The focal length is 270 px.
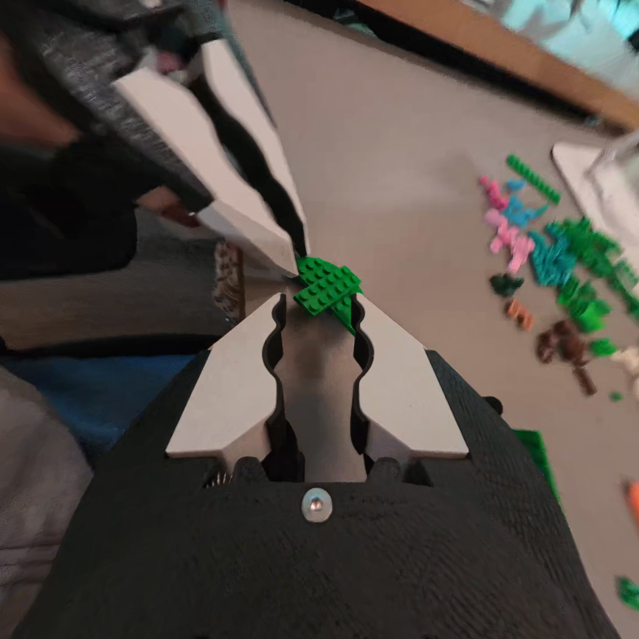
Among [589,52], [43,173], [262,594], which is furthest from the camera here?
[589,52]

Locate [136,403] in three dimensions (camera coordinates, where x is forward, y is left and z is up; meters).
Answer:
(0.236, 0.161, -0.074)

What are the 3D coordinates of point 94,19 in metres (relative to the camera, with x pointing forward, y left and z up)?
(0.075, 0.063, 0.084)

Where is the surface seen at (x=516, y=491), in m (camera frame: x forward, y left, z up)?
(0.056, -0.041, -0.036)

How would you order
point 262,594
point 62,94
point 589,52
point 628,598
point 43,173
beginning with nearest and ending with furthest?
point 262,594, point 62,94, point 43,173, point 628,598, point 589,52

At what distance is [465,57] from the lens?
1.107ft

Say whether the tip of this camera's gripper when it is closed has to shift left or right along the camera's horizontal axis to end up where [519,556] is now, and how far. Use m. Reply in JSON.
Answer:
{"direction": "right", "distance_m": 0.033}

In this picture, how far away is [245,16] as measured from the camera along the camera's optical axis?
0.23m

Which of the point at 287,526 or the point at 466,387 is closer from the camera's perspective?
the point at 287,526

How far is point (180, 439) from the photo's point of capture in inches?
2.58

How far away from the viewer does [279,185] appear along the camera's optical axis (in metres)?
0.14

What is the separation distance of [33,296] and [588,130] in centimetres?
123.9

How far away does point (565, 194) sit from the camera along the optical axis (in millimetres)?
336

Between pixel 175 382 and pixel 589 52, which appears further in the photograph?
pixel 589 52

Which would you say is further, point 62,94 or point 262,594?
point 62,94

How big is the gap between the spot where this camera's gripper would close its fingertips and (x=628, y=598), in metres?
0.29

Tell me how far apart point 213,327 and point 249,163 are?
76.0cm

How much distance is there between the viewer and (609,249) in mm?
319

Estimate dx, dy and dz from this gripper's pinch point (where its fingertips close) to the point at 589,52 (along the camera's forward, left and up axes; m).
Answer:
(0.248, -0.404, 0.387)

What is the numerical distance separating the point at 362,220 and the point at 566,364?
0.22 metres

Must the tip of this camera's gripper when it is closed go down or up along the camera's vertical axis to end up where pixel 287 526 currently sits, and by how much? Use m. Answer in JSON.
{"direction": "down", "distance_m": 0.050}

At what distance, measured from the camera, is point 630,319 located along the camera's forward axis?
11.69 inches

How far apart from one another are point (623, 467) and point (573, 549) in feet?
0.92

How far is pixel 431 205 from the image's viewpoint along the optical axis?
0.24 m

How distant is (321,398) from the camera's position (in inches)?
5.94

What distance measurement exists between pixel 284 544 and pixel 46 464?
166 millimetres

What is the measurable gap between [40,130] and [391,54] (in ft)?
1.15
